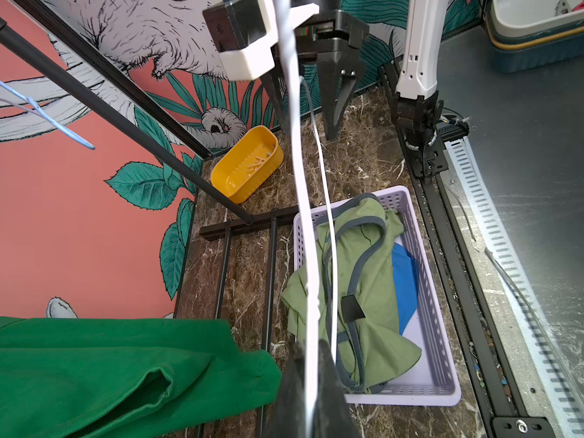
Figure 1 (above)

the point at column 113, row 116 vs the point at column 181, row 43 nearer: point at column 113, row 116
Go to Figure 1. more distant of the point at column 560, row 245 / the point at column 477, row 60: point at column 477, row 60
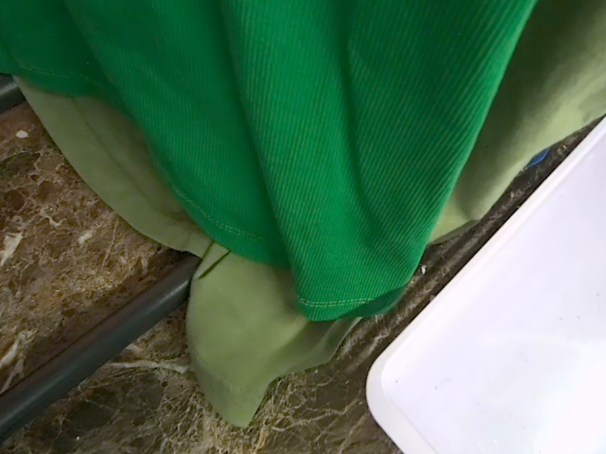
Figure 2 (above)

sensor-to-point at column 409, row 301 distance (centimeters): 29.0
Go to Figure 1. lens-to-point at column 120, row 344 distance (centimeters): 43.1
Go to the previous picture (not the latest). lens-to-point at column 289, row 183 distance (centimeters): 74.2
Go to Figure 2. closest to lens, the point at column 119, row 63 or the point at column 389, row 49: point at column 389, row 49
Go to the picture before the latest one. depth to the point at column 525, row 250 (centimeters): 41.2
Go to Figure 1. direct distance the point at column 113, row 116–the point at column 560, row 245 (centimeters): 76.5
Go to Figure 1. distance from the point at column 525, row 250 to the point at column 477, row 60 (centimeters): 47.1
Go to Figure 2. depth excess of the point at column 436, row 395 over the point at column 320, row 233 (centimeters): 6.5
